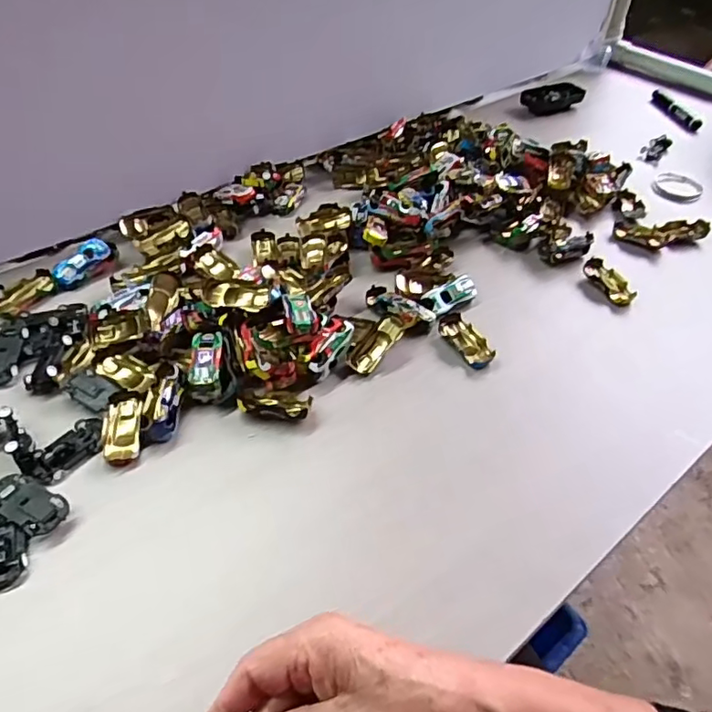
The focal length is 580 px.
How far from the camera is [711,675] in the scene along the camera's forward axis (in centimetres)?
104.1

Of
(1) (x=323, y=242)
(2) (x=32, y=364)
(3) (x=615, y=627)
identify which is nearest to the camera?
(2) (x=32, y=364)

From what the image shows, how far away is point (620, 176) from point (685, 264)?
166mm

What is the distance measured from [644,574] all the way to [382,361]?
3.035 ft

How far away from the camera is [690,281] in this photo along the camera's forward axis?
0.600 m

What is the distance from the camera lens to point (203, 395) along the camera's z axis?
49.2 centimetres

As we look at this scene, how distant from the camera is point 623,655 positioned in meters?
1.059

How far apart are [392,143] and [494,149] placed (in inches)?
5.56

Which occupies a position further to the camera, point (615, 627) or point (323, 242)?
point (615, 627)

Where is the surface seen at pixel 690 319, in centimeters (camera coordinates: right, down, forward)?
(32.9, -3.6, 56.6)

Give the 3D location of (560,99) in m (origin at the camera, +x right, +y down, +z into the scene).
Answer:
(0.321, -0.404, 0.905)

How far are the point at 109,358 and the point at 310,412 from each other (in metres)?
0.195

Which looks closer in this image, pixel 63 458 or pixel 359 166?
pixel 63 458

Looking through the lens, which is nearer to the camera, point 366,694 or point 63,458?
point 366,694

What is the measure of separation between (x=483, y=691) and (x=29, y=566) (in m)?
0.313

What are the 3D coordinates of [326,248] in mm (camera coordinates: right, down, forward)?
(-32, -114, 612)

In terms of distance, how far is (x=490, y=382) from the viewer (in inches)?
20.71

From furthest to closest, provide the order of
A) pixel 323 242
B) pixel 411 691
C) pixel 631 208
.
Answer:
1. pixel 631 208
2. pixel 323 242
3. pixel 411 691

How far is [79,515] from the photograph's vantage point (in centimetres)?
42.5

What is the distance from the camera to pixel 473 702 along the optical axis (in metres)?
0.260

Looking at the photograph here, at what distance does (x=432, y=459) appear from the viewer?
48.5 centimetres

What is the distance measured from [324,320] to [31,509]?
27.8 cm

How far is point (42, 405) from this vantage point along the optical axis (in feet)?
1.600
